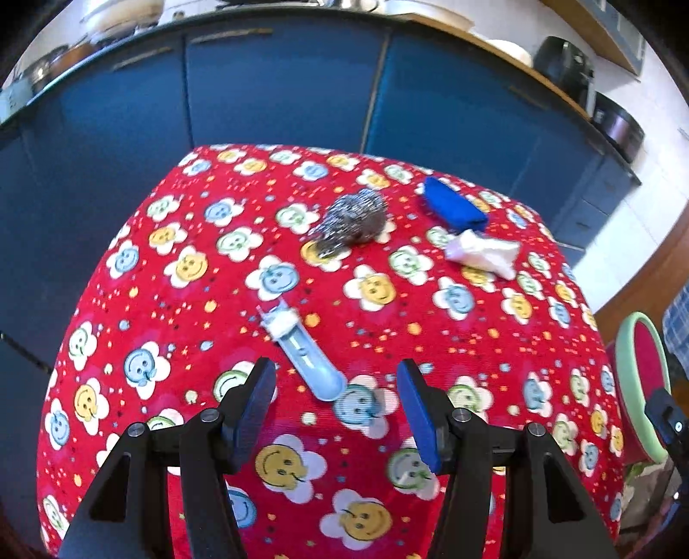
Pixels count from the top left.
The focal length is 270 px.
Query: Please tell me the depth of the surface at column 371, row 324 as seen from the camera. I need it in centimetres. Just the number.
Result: 18.2
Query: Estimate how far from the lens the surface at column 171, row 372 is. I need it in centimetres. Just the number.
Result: 14.2
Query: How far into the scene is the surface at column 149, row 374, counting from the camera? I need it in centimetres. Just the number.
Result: 13.7
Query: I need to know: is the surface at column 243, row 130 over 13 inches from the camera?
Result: yes
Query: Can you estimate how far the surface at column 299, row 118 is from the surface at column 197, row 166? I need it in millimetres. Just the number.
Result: 276
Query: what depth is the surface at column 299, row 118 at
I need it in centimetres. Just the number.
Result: 44.8
